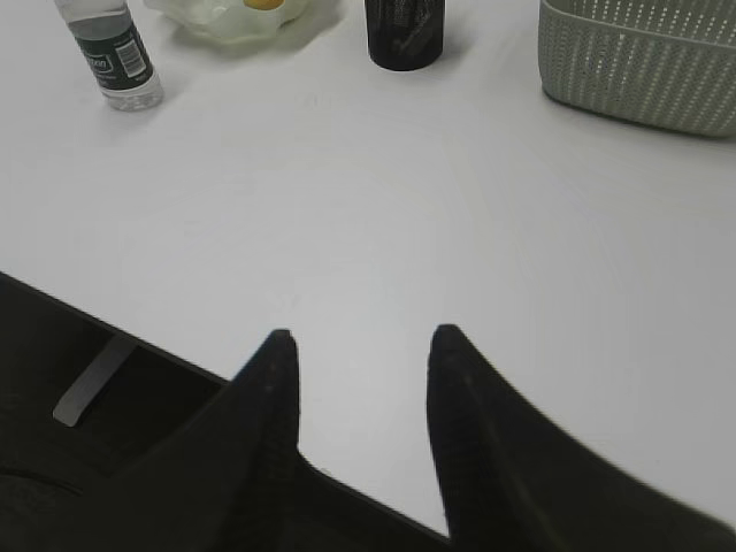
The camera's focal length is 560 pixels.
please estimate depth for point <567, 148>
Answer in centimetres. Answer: 46.3 centimetres.
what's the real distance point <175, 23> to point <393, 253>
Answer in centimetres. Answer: 40.5 centimetres.
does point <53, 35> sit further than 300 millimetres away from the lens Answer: Yes.
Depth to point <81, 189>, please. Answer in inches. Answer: 18.7 inches.
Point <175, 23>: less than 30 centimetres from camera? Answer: No.
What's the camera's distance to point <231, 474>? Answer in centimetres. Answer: 6.9 centimetres.
